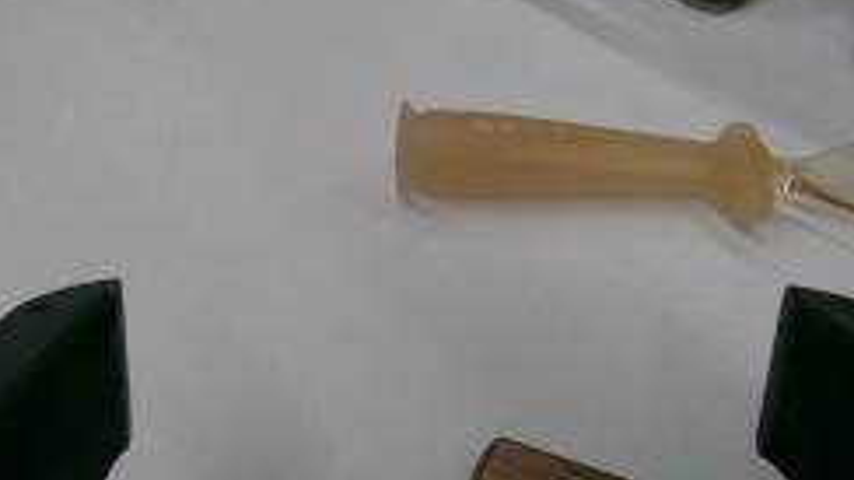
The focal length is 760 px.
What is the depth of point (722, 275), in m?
0.153
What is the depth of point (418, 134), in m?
0.165
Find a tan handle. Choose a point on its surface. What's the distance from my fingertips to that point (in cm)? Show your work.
Where the fingertips would meet: at (427, 304), depth ~ 11.2 cm
Tan handle: at (474, 155), depth ~ 16.3 cm
Ahead = object depth - fingertip depth = 16.3 - 11.2 = 5.1 cm
Right of the fingertips ~ 1.4 cm
Down from the fingertips ~ -2.9 cm
Distance = sqrt(ahead**2 + right**2 + down**2) = sqrt(5.1**2 + 1.4**2 + (-2.9)**2) = 6.0 cm
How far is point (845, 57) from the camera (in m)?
0.191
